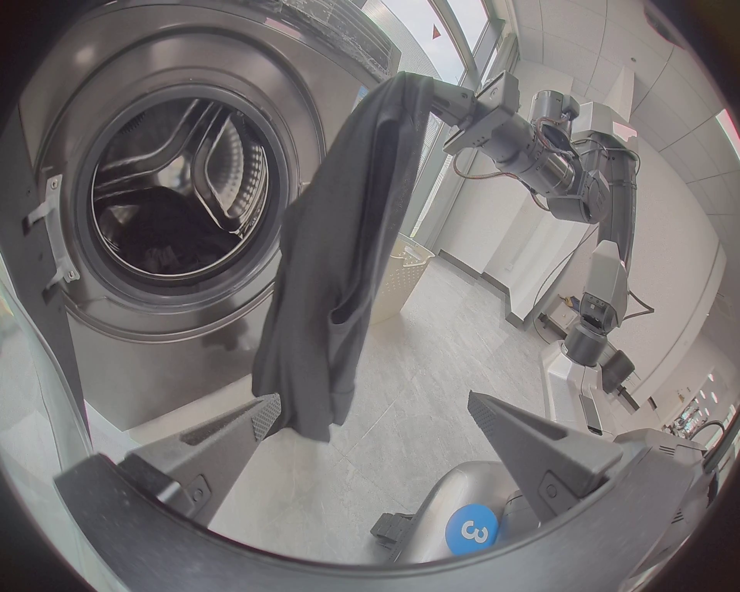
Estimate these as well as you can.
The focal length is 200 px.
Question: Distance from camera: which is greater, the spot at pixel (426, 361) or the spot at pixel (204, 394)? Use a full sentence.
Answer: For the spot at pixel (426, 361) versus the spot at pixel (204, 394), the deeper object is the spot at pixel (426, 361).

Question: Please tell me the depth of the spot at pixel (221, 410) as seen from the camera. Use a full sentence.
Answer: The depth of the spot at pixel (221, 410) is 39.4 cm.

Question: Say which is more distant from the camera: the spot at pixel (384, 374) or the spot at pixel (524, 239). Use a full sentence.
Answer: From the camera's viewpoint, the farther of the spot at pixel (384, 374) and the spot at pixel (524, 239) is the spot at pixel (524, 239).

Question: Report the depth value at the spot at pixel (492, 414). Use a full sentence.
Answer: In camera coordinates, the spot at pixel (492, 414) has a depth of 7.2 cm.

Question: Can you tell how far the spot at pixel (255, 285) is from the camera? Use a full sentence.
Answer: From the lens, the spot at pixel (255, 285) is about 36.2 cm away.

